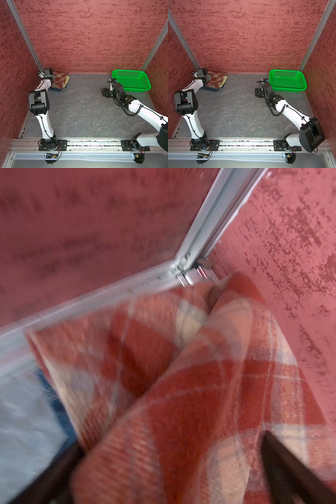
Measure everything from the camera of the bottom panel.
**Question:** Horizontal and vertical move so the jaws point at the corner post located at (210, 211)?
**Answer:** Right by 5.0cm, up by 11.1cm.

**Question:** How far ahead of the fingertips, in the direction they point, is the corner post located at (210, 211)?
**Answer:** 22.7cm.

